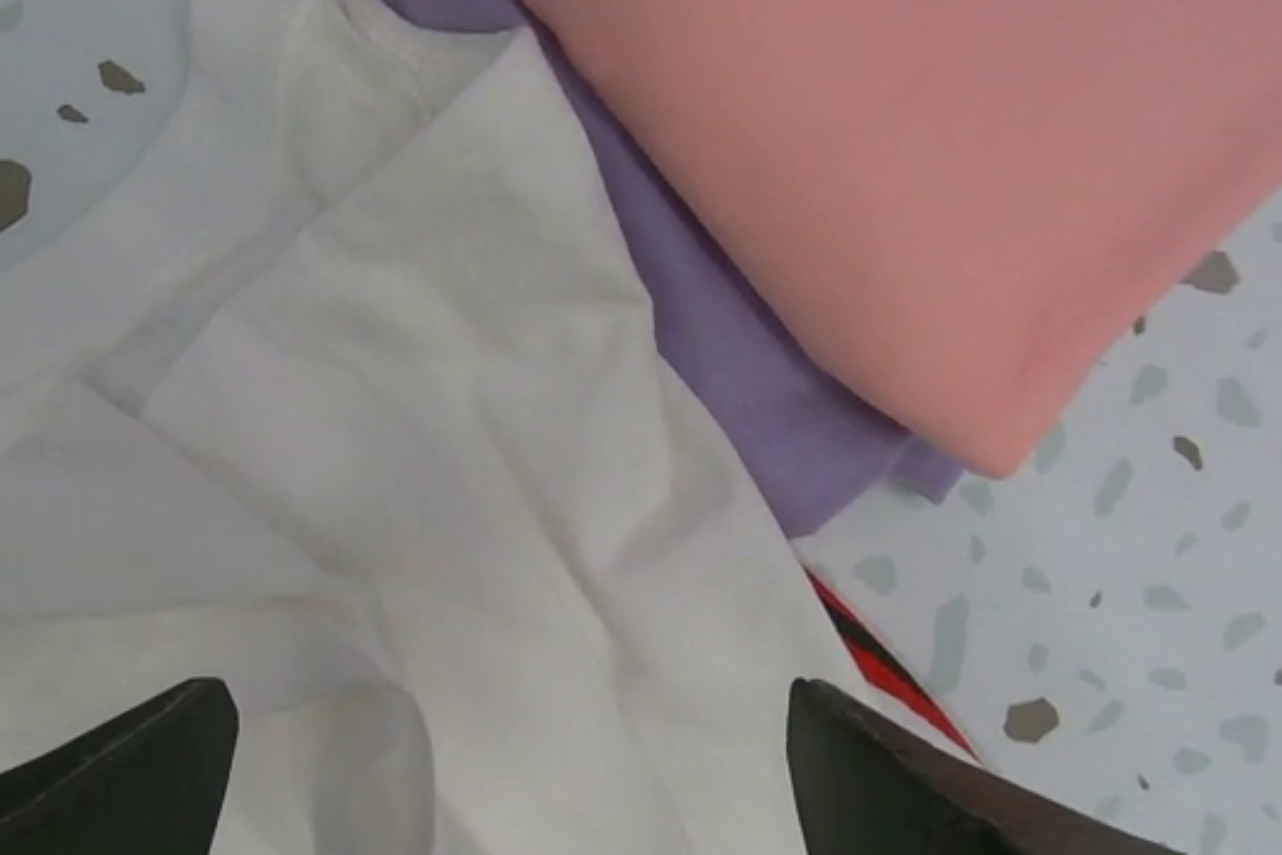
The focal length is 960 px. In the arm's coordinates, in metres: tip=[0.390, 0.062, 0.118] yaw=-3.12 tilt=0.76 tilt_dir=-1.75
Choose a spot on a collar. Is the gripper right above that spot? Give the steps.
Collar: at (372, 560)
Spot straight below the gripper: (447, 595)
Error right in the image ≈ -0.019 m
Error up in the image ≈ 0.009 m
Image right, in the arm's axes = (cos(yaw), sin(yaw)) = (cos(-3.12), sin(-3.12)) = (-1.000, -0.022)
Image up, in the arm's axes = (-sin(yaw), cos(yaw)) = (0.022, -1.000)
Move = error right × image right + error up × image up = -0.019 × (-1.000, -0.022) + 0.009 × (0.022, -1.000) = (0.019, -0.009) m
New position = tip + move = (0.390, 0.062) + (0.019, -0.009) = (0.409, 0.053) m
Length of the move = √(0.019² + (-0.009)²) = 0.021 m
Lined up (within 0.02 m)? 0.021 ≥ 0.02, so no
